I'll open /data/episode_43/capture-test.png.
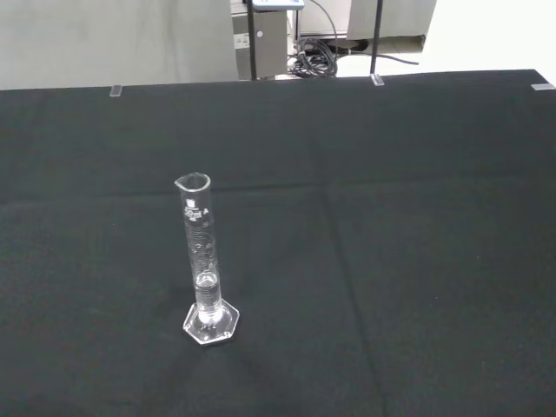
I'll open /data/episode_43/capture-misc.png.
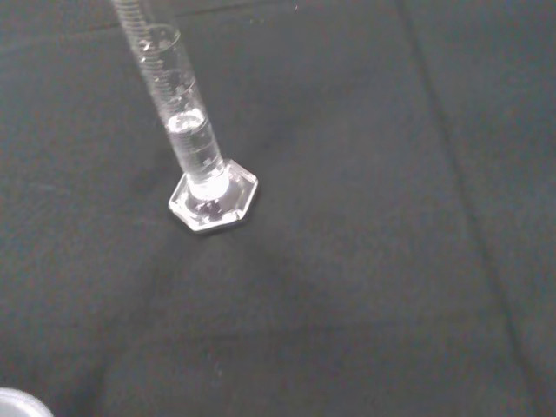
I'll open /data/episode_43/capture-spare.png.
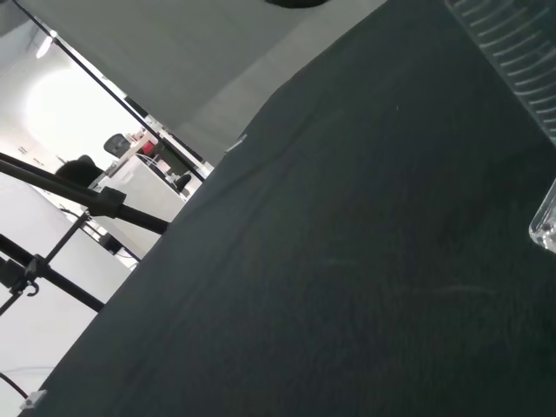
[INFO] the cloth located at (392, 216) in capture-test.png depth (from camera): 72.9 centimetres.
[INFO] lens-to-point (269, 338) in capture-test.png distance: 57.4 centimetres.
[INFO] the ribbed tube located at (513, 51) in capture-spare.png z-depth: 12.5 centimetres.
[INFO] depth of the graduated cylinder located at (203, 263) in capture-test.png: 51.7 centimetres.
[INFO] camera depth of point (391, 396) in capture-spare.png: 16.5 centimetres.
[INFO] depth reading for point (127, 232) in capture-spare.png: 264.6 centimetres.
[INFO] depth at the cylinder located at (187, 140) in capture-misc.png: 31.4 centimetres.
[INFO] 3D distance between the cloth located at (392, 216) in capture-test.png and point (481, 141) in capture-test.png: 25.9 centimetres.
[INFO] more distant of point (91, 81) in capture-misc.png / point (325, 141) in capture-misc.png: Point (91, 81) in capture-misc.png.
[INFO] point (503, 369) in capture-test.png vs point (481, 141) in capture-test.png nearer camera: Point (503, 369) in capture-test.png.
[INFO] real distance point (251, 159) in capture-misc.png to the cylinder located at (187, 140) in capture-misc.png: 8.2 centimetres.
